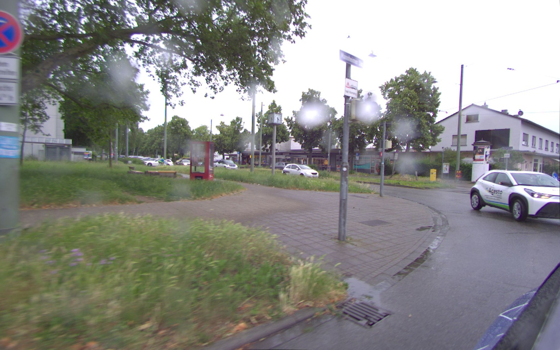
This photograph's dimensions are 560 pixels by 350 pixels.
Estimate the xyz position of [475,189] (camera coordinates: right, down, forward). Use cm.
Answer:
(788, 67, 1144)

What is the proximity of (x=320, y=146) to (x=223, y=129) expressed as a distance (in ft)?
112

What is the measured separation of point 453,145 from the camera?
39.0 metres

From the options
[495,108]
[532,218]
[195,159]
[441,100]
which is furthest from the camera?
[495,108]

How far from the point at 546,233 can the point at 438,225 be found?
89.0 inches

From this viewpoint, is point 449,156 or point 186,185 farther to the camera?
point 449,156

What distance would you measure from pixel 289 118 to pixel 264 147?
1216cm

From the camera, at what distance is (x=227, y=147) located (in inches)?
2657

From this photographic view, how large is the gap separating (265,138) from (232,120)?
14.0 meters

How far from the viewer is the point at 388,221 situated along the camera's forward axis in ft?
26.4

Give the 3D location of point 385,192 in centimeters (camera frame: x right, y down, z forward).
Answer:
(621, 114, 1646)

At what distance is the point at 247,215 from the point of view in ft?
25.2

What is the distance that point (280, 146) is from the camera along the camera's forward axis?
210 ft

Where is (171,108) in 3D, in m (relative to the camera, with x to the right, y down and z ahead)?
(-6.51, -3.79, 18.08)

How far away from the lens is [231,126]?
65.1 metres

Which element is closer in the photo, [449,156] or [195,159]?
[195,159]

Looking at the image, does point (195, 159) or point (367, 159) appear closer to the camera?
point (195, 159)

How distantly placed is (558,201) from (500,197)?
5.69 ft

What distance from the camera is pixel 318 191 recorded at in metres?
14.6

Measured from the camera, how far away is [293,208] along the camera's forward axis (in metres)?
9.08

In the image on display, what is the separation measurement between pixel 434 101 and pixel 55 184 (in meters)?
35.1

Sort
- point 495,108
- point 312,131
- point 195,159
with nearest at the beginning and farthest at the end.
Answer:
point 195,159 → point 495,108 → point 312,131

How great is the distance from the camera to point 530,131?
34508 mm
